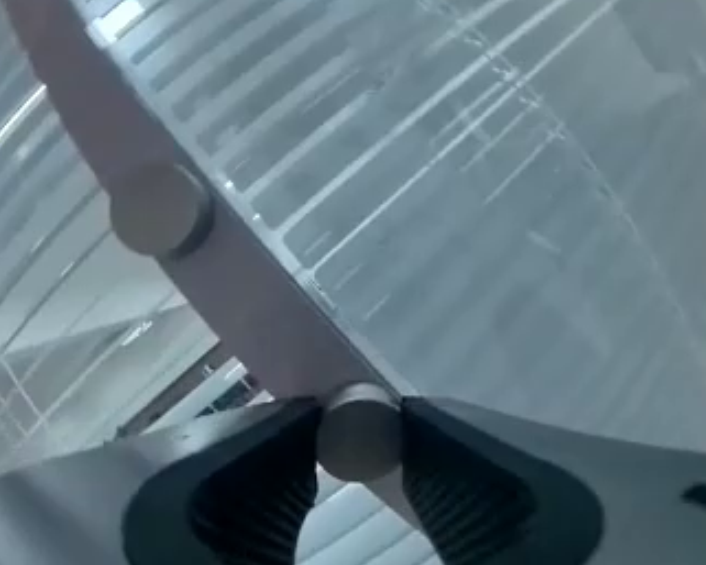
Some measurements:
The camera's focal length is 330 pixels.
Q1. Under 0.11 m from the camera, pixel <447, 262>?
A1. Nope

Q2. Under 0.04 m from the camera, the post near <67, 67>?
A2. Nope

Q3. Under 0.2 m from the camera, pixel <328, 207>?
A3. Yep

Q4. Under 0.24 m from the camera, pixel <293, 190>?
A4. Yep

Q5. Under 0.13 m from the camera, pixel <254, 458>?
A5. Yep

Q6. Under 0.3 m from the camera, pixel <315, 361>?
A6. Yep

